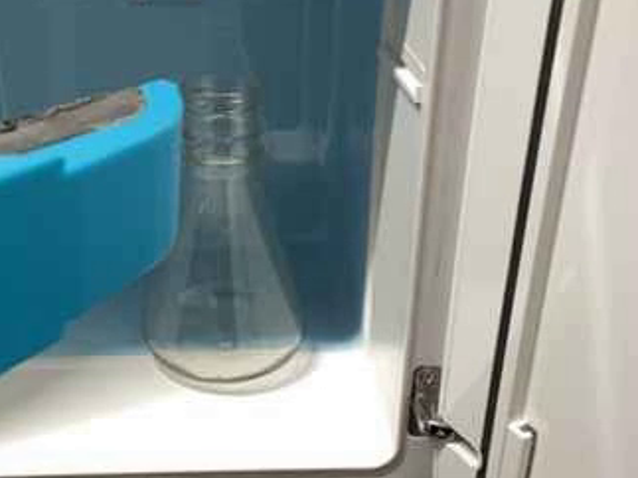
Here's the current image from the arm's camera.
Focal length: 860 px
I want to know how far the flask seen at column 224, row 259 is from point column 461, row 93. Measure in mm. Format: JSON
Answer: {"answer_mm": 160}
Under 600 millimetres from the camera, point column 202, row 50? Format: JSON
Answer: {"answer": true}
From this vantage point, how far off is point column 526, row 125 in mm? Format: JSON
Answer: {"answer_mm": 286}
